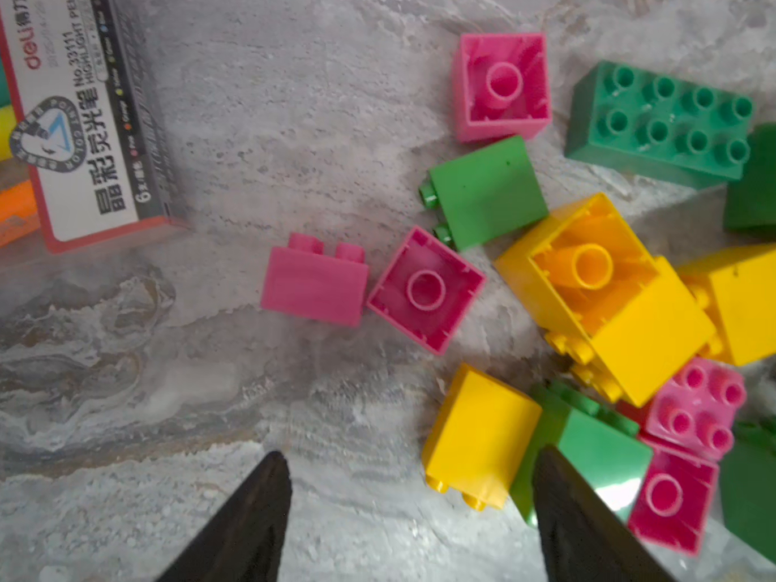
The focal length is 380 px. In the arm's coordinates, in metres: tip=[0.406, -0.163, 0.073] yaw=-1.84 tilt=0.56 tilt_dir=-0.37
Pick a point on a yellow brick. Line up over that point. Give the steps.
Yellow brick: at (479, 435)
Going straight down, the gripper lands at: (396, 402)
Gap right in the image ≈ 0.030 m
Gap up in the image ≈ -0.007 m
Image right, in the arm's axes = (cos(yaw), sin(yaw)) = (cos(-1.84), sin(-1.84)) = (-0.266, -0.964)
Image up, in the arm's axes = (-sin(yaw), cos(yaw)) = (0.964, -0.266)
Move = gap right · image right + gap up · image up = 0.030 · (-0.266, -0.964) + (-0.007) · (0.964, -0.266) = (-0.015, -0.027) m
Target = tip + move = (0.406, -0.163) + (-0.015, -0.027) = (0.391, -0.190) m
Length of the move = √((-0.015)² + (-0.027)²) = 0.031 m
Lined up before moving (within 0.02 m)? 0.031 ≥ 0.02, so no
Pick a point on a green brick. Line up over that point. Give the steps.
Green brick: at (590, 444)
Going straight down, the gripper lands at: (396, 402)
Gap right in the image ≈ 0.064 m
Gap up in the image ≈ -0.006 m
Image right, in the arm's axes = (cos(yaw), sin(yaw)) = (cos(-1.84), sin(-1.84)) = (-0.266, -0.964)
Image up, in the arm's axes = (-sin(yaw), cos(yaw)) = (0.964, -0.266)
Move = gap right · image right + gap up · image up = 0.064 · (-0.266, -0.964) + (-0.006) · (0.964, -0.266) = (-0.023, -0.060) m
Target = tip + move = (0.406, -0.163) + (-0.023, -0.060) = (0.383, -0.223) m
Length of the move = √((-0.023)² + (-0.060)²) = 0.064 m
Lined up before moving (within 0.02 m)? 0.064 ≥ 0.02, so no
